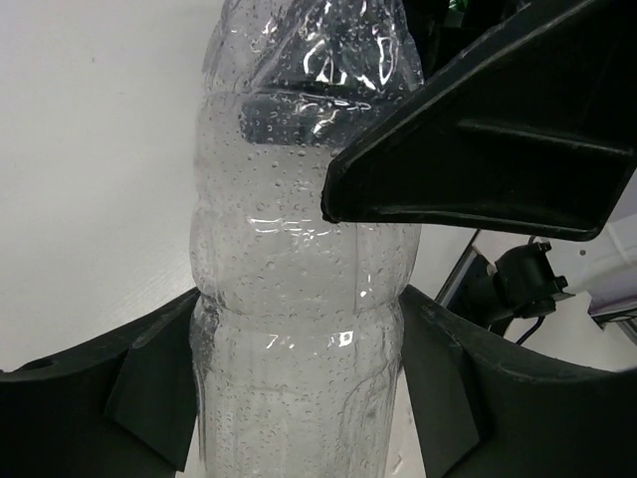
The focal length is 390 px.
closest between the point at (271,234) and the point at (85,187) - The point at (271,234).
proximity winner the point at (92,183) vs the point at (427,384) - The point at (427,384).
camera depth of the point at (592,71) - 3.6 in.
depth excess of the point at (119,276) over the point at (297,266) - 10.0 in.
